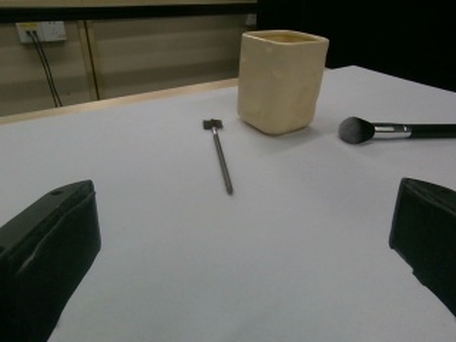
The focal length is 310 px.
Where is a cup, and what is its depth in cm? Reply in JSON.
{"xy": [284, 54], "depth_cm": 32.1}
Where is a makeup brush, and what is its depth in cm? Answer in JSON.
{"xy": [356, 131], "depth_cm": 36.0}
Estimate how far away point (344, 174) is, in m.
0.31
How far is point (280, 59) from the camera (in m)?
0.32
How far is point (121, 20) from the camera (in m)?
1.41
